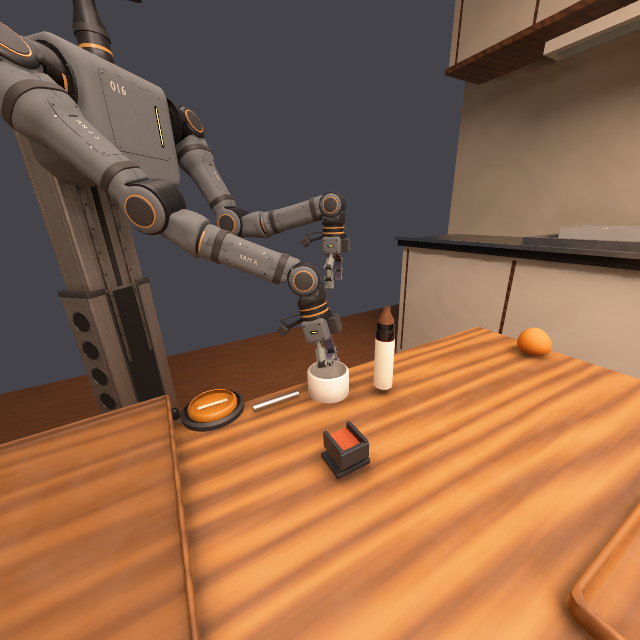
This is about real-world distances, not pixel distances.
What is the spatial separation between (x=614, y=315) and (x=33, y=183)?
1996 millimetres

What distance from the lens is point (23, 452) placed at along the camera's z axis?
466mm

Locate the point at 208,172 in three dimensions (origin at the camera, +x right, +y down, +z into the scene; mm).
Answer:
(-330, -436, 854)

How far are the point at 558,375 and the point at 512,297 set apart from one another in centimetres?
99.5

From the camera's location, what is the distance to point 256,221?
0.857m

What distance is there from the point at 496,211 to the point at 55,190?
8.375 ft

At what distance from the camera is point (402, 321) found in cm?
229.9

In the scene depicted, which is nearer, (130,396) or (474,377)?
(474,377)

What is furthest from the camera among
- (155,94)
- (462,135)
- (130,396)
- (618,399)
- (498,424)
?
(462,135)

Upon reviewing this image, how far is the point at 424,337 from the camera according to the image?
2.128m

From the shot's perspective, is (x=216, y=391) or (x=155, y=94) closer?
(x=216, y=391)

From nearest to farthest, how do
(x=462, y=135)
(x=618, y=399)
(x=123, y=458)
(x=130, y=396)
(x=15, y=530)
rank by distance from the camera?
1. (x=15, y=530)
2. (x=123, y=458)
3. (x=618, y=399)
4. (x=130, y=396)
5. (x=462, y=135)

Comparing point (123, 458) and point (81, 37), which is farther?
point (81, 37)

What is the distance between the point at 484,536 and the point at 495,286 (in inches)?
60.31

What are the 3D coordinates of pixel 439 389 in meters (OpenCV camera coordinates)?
(0.267, 0.156, 0.646)

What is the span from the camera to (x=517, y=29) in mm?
1483

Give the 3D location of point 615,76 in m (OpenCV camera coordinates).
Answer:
(1.585, -1.306, 1.548)

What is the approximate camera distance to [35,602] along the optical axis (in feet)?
0.952

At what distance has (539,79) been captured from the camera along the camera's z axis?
6.004 ft

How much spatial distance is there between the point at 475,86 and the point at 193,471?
296.2 centimetres

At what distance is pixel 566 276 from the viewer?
1309mm

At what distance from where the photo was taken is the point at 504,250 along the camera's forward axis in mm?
1482

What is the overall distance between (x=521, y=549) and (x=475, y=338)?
0.642 metres
